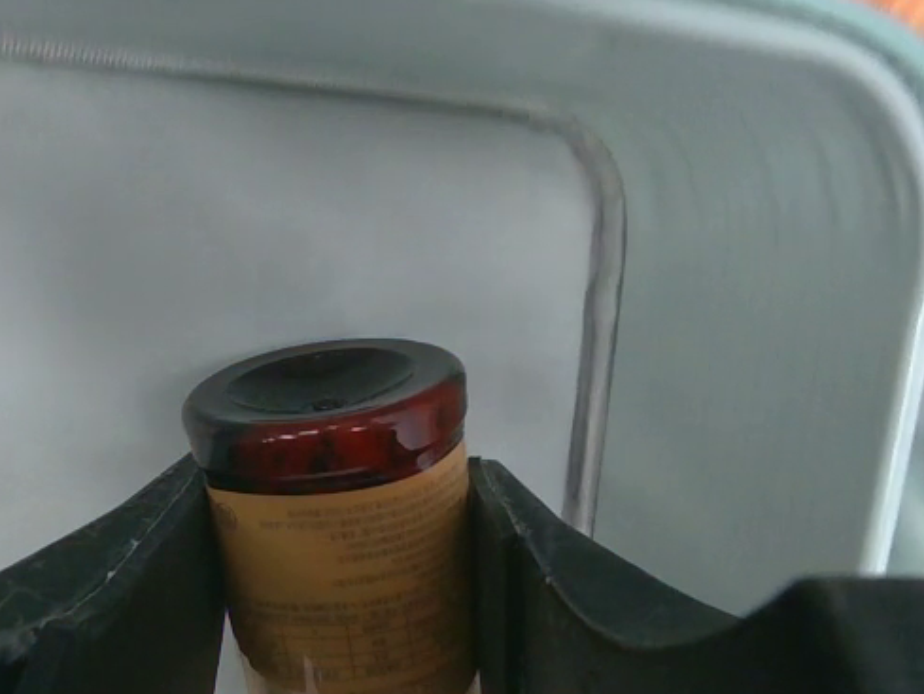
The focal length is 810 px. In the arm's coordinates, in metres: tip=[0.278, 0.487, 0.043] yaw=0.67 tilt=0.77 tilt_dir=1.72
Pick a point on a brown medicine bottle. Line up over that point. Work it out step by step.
Brown medicine bottle: at (327, 420)
Going straight down, the gripper lands at: (350, 475)
Offset right in the picture ~ -0.016 m
Offset up in the picture ~ 0.020 m
Picture right, in the arm's axes = (cos(yaw), sin(yaw)) = (cos(0.67), sin(0.67)) = (0.784, 0.621)
Picture up, in the arm's axes = (-sin(yaw), cos(yaw)) = (-0.621, 0.784)
Move = offset right * picture right + offset up * picture up = -0.016 * (0.784, 0.621) + 0.020 * (-0.621, 0.784) = (-0.025, 0.006) m
New position = tip + move = (0.278, 0.487) + (-0.025, 0.006) = (0.253, 0.493) m
Length of the move = sqrt((-0.025)**2 + 0.006**2) = 0.026 m
Already lined up (within 0.02 m)? 0.026 >= 0.02, so no
